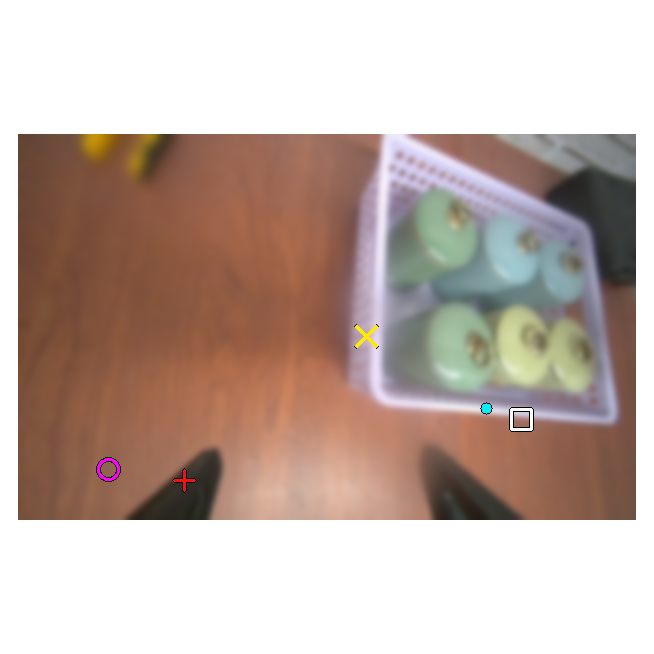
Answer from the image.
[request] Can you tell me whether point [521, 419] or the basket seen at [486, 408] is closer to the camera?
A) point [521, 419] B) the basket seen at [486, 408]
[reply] B)
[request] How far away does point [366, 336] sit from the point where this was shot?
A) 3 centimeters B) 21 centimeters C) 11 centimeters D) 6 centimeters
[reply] B)
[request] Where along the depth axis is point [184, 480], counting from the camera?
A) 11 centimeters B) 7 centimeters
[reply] B)
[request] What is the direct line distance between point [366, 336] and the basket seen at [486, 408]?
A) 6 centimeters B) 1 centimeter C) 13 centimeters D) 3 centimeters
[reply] C)
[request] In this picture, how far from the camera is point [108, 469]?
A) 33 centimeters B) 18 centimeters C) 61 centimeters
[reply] B)
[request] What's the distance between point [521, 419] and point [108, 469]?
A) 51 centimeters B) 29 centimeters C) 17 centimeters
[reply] A)
